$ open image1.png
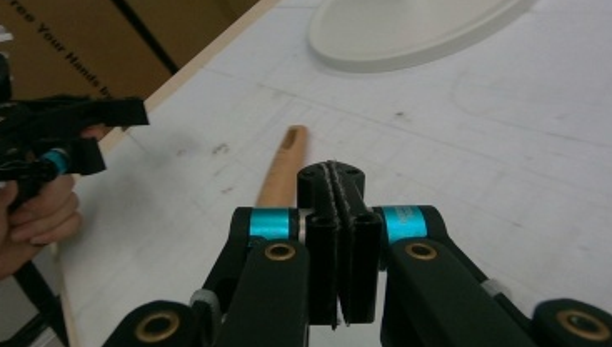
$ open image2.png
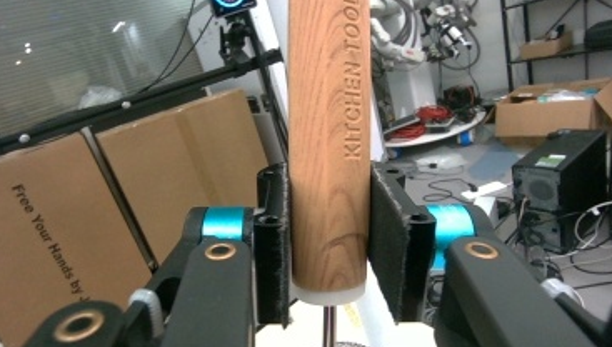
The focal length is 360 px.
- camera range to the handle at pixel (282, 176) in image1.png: 23.4 centimetres.
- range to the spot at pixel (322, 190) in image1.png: 8.9 centimetres.
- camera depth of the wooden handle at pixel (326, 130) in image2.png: 10.1 centimetres.
